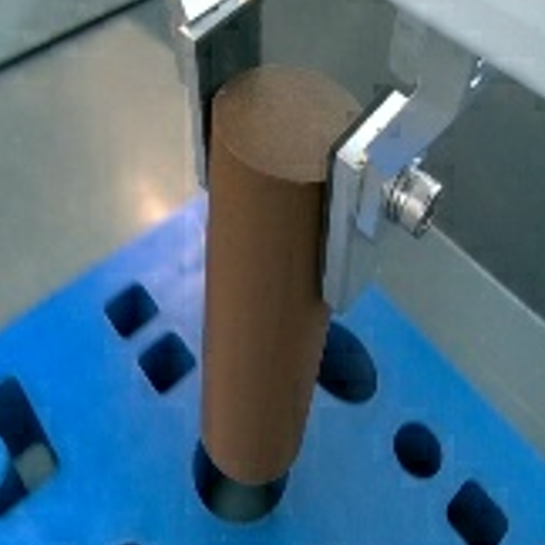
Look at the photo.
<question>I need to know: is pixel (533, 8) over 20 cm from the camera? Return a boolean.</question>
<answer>False</answer>
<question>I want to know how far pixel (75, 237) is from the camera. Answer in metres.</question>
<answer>About 0.374 m.</answer>
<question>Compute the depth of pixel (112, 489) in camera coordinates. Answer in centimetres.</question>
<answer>I'd estimate 22.3 cm.</answer>
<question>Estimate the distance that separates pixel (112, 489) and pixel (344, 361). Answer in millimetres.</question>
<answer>Straight line: 134 mm.</answer>
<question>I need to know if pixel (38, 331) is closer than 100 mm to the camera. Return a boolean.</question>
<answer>False</answer>
